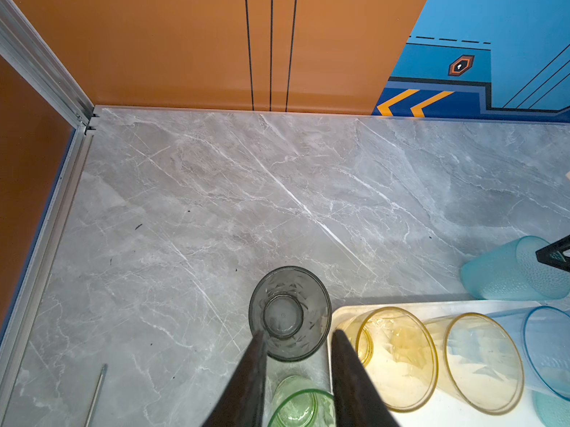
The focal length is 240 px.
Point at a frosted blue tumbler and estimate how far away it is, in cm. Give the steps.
Location: (505, 275)
Edge pixels: (516, 240), (516, 300)
Size in the image = 300 - 240 = 60 px
Physical size: about 7.8 cm
Depth = focal length * physical size / size in the image = 240 * 7.8 / 60 = 31.2 cm
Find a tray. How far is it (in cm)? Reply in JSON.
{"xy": [444, 411], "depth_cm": 34.3}
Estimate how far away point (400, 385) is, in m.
0.245
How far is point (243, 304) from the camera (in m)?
0.368
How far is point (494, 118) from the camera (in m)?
0.622
